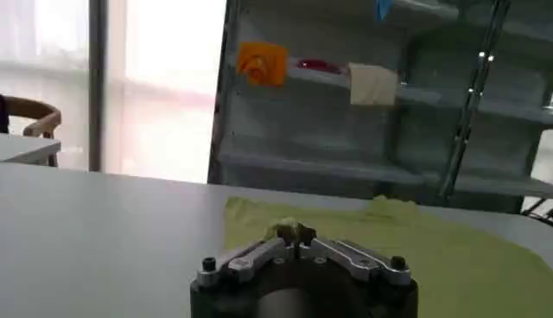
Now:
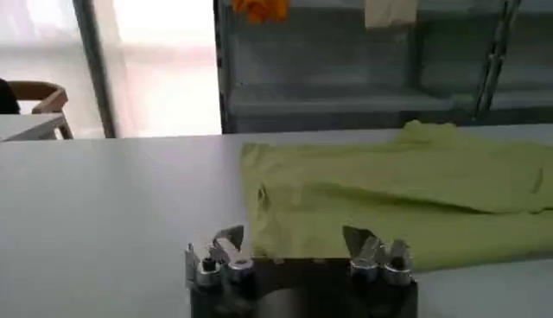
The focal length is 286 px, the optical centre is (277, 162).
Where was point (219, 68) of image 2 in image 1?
[216, 115]
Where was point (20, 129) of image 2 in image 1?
[18, 151]
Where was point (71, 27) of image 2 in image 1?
[82, 58]
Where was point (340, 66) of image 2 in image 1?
[326, 130]
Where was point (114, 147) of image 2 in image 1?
[107, 182]
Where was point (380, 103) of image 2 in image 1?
[358, 170]
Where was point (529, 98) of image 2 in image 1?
[488, 184]
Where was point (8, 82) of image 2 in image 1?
[4, 97]
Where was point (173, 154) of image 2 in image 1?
[162, 196]
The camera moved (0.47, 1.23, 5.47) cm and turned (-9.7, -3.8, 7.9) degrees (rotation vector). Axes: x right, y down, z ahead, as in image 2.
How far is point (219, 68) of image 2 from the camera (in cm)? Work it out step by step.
Same point in image 1: (216, 115)
Lens distortion: small
With the camera's turn undone = (216, 115) rotated by (9.7, 3.8, -7.9) degrees = (224, 72)
Shift in x = 224 − 219 = 5 px, too small to triangulate
Depth by eye ≈ 89.1 cm
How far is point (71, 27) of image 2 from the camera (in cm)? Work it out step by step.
Same point in image 1: (82, 58)
Lens distortion: small
With the camera's turn undone = (82, 58) rotated by (9.7, 3.8, -7.9) degrees = (80, 34)
Shift in x = 80 − 71 = 9 px, too small to triangulate
Depth by eye ≈ 142.7 cm
